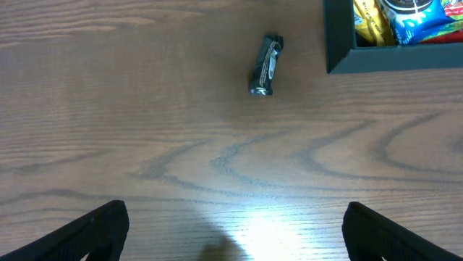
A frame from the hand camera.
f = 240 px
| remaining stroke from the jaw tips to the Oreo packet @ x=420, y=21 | 191 millimetres. |
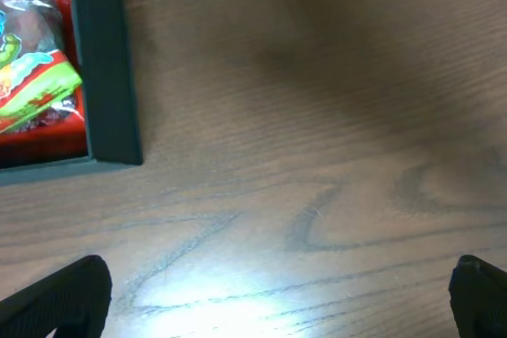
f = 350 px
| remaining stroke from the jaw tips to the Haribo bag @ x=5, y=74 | 112 millimetres. |
